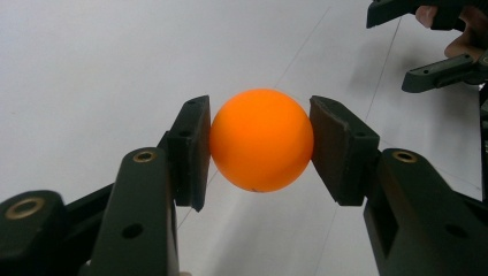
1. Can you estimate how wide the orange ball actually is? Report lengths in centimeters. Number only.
4.2
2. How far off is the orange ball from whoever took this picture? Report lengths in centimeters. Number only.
9.2
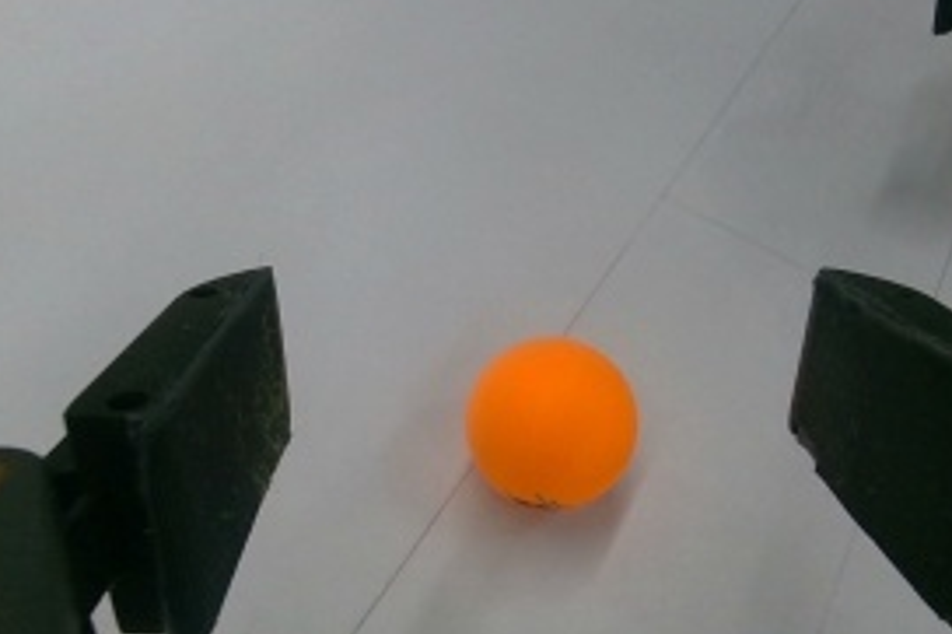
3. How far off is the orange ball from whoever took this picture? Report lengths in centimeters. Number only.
16.3
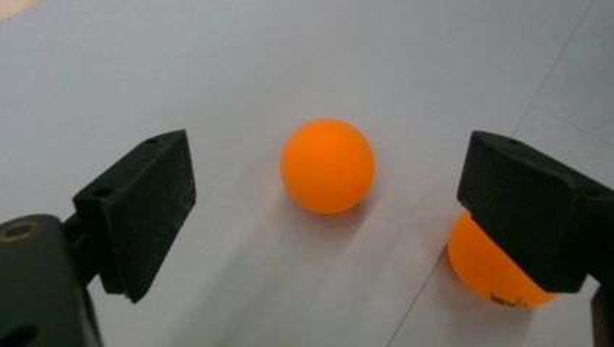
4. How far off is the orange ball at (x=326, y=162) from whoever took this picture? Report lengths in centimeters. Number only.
11.7
